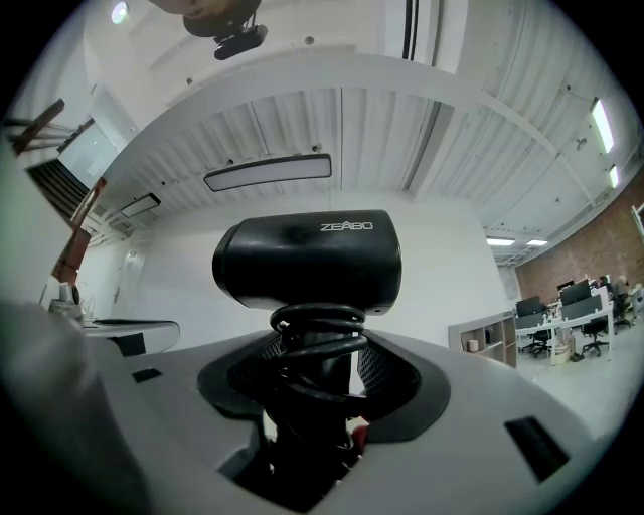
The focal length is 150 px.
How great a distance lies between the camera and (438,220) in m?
1.43

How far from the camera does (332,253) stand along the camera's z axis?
0.274ft

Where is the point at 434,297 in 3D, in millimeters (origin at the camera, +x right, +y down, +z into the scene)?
(960, 356, 1120)

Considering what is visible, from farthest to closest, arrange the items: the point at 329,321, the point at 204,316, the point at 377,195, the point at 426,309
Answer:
the point at 377,195 > the point at 204,316 > the point at 426,309 > the point at 329,321

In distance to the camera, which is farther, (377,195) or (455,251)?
(377,195)

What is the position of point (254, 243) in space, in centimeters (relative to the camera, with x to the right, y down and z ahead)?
(-4.4, -0.8, 9.3)

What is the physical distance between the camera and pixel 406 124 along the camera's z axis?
0.93 m

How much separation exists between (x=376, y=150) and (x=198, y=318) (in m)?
2.40

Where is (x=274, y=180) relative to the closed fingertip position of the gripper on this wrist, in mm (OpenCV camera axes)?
(-410, -699, 1080)

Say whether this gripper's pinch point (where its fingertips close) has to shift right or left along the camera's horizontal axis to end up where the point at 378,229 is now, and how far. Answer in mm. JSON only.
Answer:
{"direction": "right", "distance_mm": 41}

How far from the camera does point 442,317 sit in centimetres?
104.0

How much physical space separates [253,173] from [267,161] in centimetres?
16.7

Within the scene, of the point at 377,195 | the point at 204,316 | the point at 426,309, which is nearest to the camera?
the point at 426,309

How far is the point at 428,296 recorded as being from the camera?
3.708ft

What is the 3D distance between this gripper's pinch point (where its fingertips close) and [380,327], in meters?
1.18

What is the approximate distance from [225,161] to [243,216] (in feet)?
2.17

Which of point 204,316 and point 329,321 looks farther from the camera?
point 204,316

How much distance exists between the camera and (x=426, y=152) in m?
1.07

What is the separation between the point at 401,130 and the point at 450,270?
133.7 cm

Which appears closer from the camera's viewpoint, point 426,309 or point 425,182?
point 426,309

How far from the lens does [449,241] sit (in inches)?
51.86

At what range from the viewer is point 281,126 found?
3.388 ft

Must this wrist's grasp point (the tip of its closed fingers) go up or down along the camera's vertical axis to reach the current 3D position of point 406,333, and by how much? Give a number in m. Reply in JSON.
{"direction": "down", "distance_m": 0.554}

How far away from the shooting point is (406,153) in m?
1.18

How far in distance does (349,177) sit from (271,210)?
96.1 centimetres

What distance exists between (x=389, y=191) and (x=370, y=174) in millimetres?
353

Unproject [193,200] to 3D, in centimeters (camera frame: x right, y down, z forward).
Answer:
(-194.2, -83.3, 180.1)
